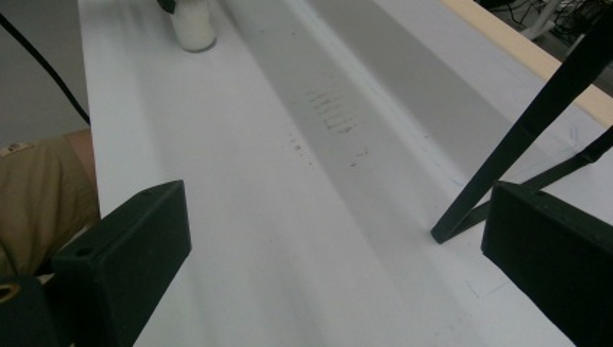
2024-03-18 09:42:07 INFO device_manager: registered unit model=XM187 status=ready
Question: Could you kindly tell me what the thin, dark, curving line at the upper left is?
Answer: A black cable

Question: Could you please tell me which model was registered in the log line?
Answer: XM187

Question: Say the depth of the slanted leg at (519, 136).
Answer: 16.4 cm from the camera.

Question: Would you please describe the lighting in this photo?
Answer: Dim, with soft shadows

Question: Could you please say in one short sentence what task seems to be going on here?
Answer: An open gripper is held over a white tabletop, but the exact task isn't clear.

